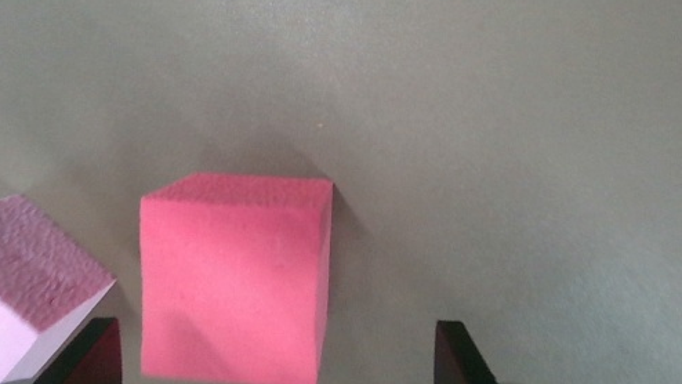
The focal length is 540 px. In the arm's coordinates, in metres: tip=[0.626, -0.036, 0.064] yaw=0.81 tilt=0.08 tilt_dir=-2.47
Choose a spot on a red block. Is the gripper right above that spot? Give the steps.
Red block: at (232, 278)
Going straight down, the gripper lands at: (281, 336)
Gap right in the image ≈ -0.016 m
Gap up in the image ≈ 0.019 m
Image right, in the arm's axes = (cos(yaw), sin(yaw)) = (cos(0.81), sin(0.81)) = (0.689, 0.724)
Image up, in the arm's axes = (-sin(yaw), cos(yaw)) = (-0.724, 0.689)
Move = gap right · image right + gap up · image up = -0.016 · (0.689, 0.724) + 0.019 · (-0.724, 0.689) = (-0.025, 0.002) m
Goal = tip + move = (0.626, -0.036) + (-0.025, 0.002) = (0.601, -0.034) m
Length of the move = √((-0.025)² + 0.002²) = 0.025 m
Lined up (within 0.02 m)? 0.025 ≥ 0.02, so no
